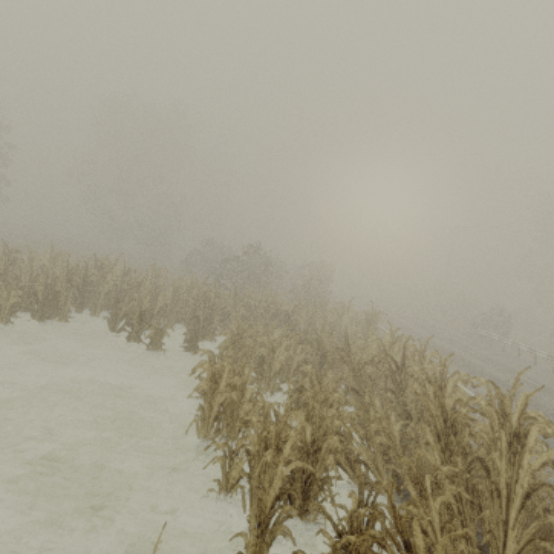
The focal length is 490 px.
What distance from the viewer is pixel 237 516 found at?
736 centimetres

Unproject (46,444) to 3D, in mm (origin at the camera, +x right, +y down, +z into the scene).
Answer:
(-3759, 2661, 8102)

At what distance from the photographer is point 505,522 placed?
5696mm

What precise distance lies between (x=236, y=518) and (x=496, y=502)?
3.45m

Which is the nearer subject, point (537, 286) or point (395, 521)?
point (395, 521)

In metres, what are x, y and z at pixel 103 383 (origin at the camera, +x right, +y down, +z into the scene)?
(-4.15, 2.45, 11.73)

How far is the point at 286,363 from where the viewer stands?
13.4 meters

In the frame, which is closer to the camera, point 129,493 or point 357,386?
point 129,493

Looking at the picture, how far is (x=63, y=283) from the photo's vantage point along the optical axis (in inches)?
564

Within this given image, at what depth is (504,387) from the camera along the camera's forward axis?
55.5ft

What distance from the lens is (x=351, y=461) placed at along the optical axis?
7.93 metres

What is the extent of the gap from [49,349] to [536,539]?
450 inches

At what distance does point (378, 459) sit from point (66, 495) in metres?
4.42

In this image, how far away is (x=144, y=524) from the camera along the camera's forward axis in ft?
21.8

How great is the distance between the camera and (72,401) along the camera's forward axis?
1016 centimetres

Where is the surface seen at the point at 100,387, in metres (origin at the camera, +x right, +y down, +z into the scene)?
(-4.08, 2.47, 11.36)

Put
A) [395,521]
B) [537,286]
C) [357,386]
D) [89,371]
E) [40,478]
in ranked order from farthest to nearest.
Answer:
[537,286] > [89,371] > [357,386] > [40,478] > [395,521]

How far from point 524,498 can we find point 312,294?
88.6ft

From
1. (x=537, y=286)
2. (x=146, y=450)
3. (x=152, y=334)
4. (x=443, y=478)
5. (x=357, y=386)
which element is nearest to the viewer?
(x=443, y=478)

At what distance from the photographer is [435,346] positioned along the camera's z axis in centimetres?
2497

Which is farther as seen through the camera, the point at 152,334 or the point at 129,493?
the point at 152,334
